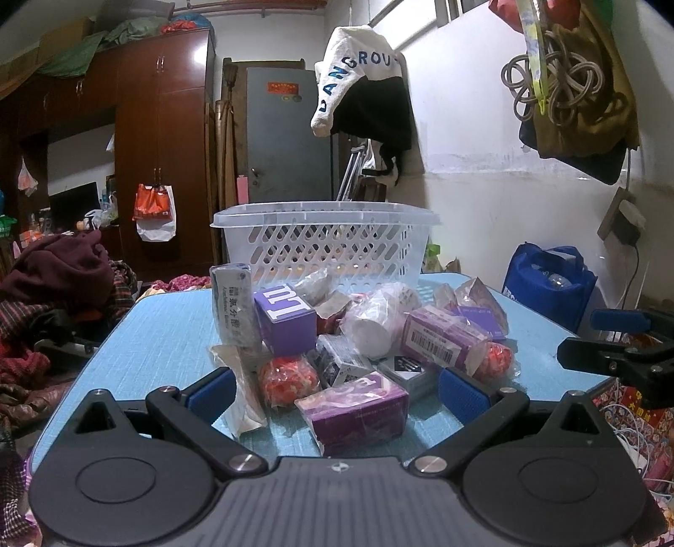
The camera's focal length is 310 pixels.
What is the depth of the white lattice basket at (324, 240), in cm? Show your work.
Actual size ≈ 25.2 cm
Edge pixels: (226, 244), (425, 248)
Size in pixels = sqrt((425 - 226)^2 + (248 - 244)^2) = 199 px
Depth = focal length * actual size / size in pixels = 310 * 25.2 / 199 = 39.3 cm
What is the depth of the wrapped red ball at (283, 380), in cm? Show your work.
Actual size ≈ 4.4 cm
Edge pixels: (260, 392), (312, 367)
Size in pixels = sqrt((312 - 260)^2 + (392 - 367)^2) = 58 px
Depth = focal length * actual size / size in pixels = 310 * 4.4 / 58 = 23.5 cm
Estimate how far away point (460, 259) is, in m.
1.164
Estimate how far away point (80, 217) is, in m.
2.048
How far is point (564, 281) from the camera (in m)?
0.652
